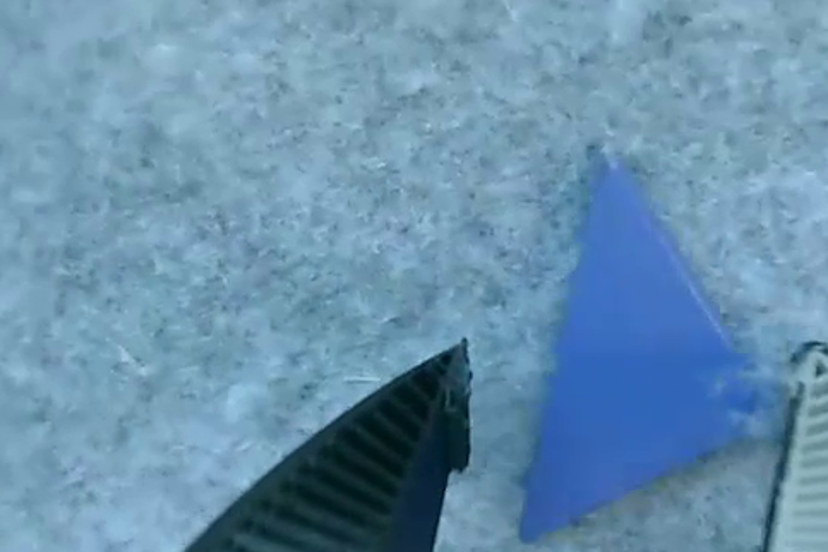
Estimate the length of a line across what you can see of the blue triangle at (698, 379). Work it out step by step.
Physical span ≈ 3.5 cm
Opposite edges: (556, 347), (777, 397)
Span in the image = sqrt((777 - 556)^2 + (397 - 347)^2) = 227 px
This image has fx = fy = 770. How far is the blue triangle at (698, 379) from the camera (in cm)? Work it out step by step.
Distance from the camera = focal length * physical span / span in the image = 770 * 3.5 / 227 = 11.9 cm
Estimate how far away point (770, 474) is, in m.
0.12
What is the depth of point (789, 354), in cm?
12.0
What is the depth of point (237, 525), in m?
0.09
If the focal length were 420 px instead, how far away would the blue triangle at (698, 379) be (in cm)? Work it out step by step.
Distance from the camera = focal length * physical span / span in the image = 420 * 3.5 / 227 = 6.5 cm
